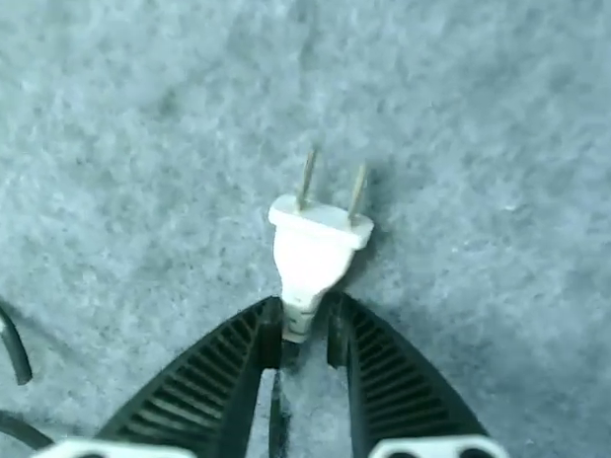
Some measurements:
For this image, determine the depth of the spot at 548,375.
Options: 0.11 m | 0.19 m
0.11 m
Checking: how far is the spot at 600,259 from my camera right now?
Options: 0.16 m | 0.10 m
0.10 m
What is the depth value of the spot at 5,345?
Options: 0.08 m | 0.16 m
0.16 m
